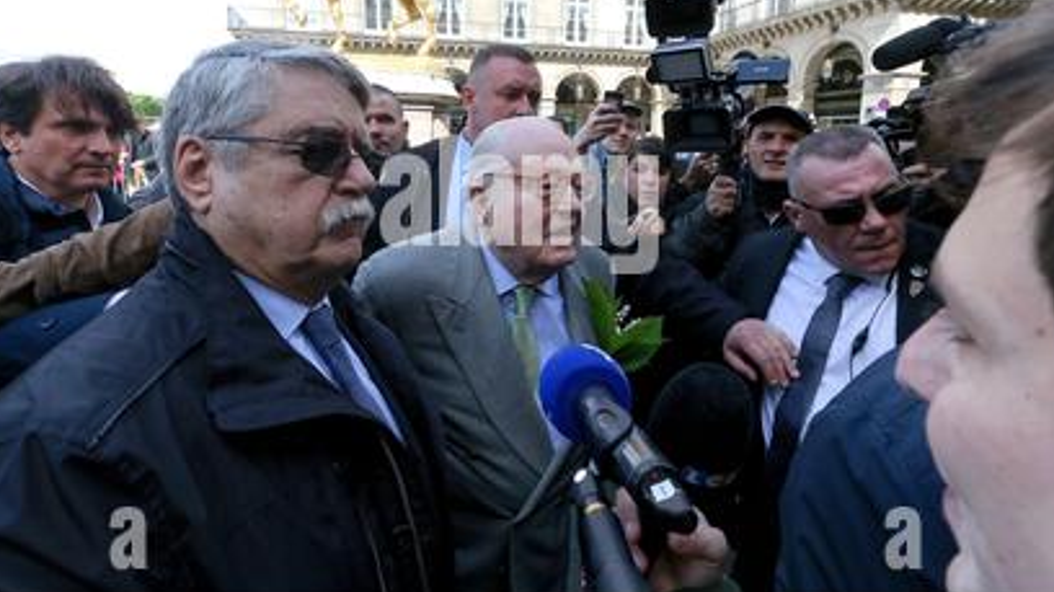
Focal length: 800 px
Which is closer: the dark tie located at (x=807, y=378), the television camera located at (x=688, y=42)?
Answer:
dark tie
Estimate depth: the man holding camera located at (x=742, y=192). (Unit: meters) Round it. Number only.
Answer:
2.1
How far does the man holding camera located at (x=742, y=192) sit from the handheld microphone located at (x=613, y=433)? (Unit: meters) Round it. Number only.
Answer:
1.5
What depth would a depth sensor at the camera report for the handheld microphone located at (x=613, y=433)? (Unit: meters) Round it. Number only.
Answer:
0.7
